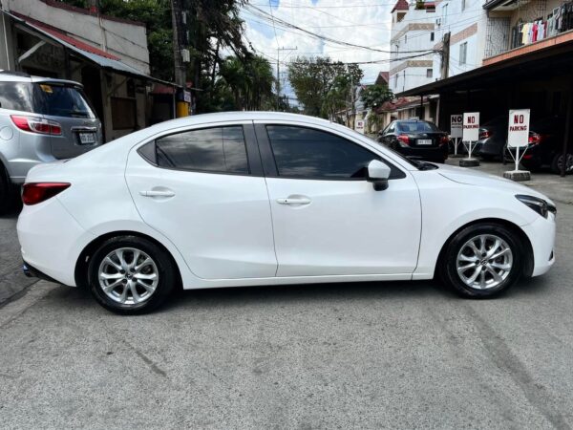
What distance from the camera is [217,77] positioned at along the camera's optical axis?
3209cm

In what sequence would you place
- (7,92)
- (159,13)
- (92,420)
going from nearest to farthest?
(92,420), (7,92), (159,13)

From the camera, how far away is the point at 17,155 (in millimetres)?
6801

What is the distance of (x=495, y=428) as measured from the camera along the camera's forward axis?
2.57 m

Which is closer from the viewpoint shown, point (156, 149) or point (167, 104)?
point (156, 149)

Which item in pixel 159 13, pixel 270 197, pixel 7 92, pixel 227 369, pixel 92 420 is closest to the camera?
pixel 92 420

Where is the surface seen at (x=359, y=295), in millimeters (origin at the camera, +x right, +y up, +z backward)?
(643, -710, -4414)

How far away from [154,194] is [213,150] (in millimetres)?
598

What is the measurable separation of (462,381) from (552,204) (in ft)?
7.35

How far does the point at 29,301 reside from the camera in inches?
175

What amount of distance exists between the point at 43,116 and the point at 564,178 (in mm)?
11603

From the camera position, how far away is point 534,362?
10.5 ft

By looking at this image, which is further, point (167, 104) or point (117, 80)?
point (167, 104)

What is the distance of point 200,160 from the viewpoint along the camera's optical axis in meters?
4.09

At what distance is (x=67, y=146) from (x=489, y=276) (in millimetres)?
5839

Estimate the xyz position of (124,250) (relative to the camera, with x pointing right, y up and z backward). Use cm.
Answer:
(-129, -28, -399)

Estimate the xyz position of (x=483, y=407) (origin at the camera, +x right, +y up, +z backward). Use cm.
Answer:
(108, -105, -275)

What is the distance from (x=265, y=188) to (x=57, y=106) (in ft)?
15.3

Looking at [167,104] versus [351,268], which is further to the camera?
[167,104]

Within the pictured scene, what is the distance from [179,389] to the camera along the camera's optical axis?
9.76 feet

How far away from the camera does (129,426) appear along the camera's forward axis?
2.63m

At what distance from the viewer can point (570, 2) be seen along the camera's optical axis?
1830 centimetres

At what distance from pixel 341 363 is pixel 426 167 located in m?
2.10
